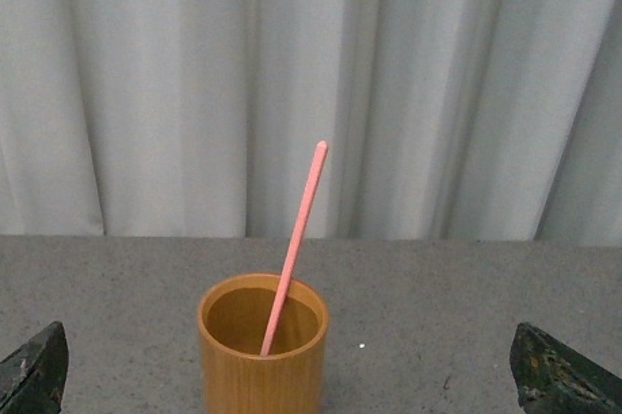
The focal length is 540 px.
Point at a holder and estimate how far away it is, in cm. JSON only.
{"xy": [264, 399], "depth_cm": 32.4}
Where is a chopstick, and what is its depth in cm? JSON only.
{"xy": [294, 241], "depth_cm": 36.0}
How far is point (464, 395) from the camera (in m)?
0.445
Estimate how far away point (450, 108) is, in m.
0.583
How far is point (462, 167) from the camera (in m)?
0.666
